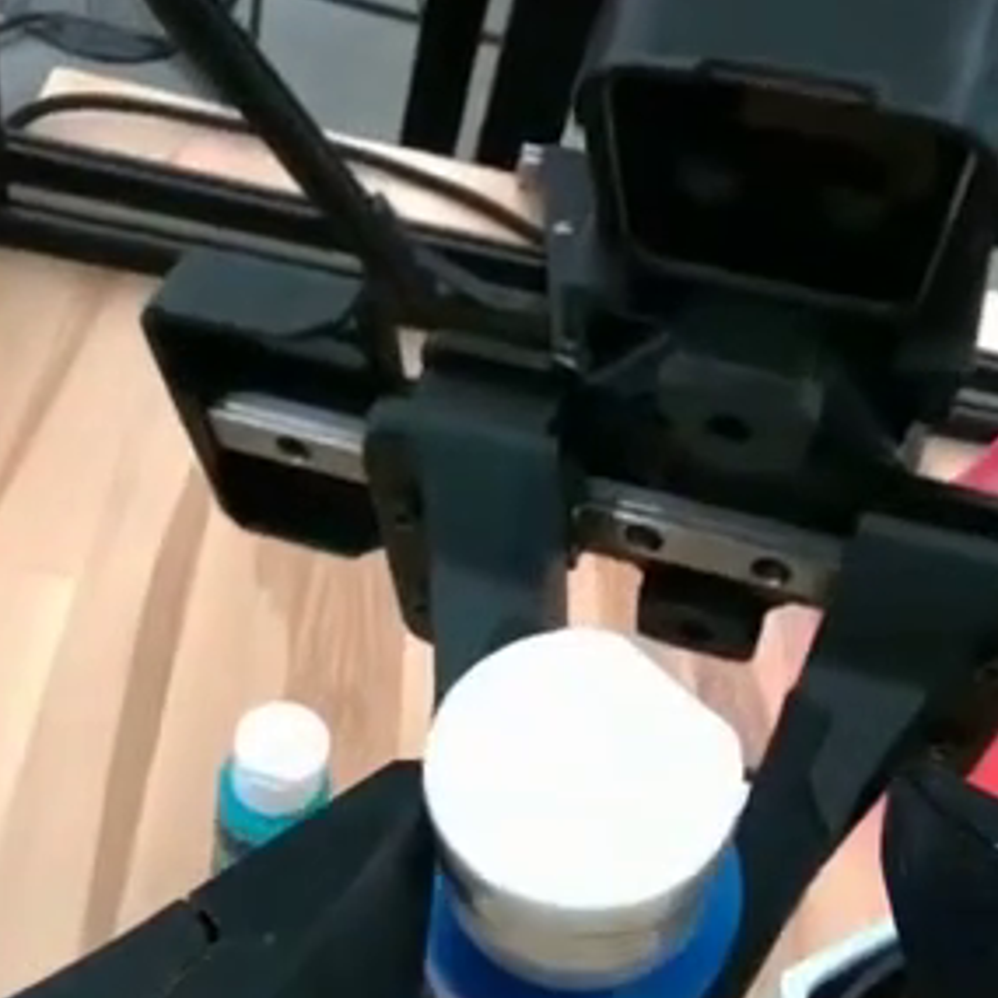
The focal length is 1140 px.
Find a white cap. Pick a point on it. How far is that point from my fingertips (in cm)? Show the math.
Where the fingertips would meet: pixel (666, 807), depth ≈ 10.9 cm
White cap: pixel (281, 747), depth ≈ 33.0 cm
Forward = object depth − fingertip depth = 33.0 − 10.9 = 22.1 cm
Right of the fingertips ≈ -9.0 cm
Down from the fingertips ≈ 2.0 cm
Distance = √(forward² + right² + down²) = √(22.1² + (-9.0)² + 2.0²) = 23.9 cm
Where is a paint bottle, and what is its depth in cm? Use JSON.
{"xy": [583, 761], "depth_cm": 9.7}
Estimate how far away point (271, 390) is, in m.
0.18
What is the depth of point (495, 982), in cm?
10.6
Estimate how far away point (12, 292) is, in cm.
55.8
